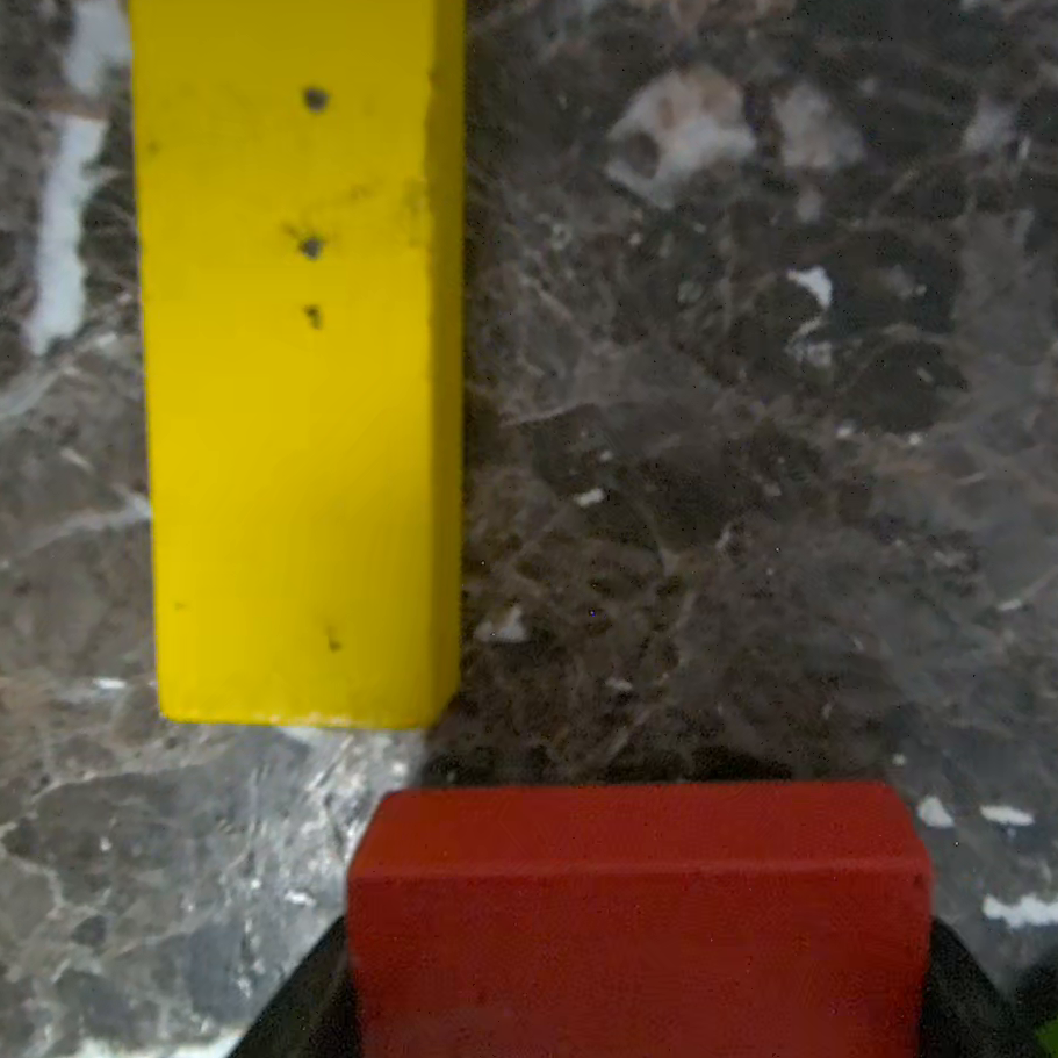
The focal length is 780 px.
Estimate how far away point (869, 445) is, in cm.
9.5
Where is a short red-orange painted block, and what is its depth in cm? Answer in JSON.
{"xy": [609, 949], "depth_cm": 7.9}
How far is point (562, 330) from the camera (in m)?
0.09
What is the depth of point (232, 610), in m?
0.08
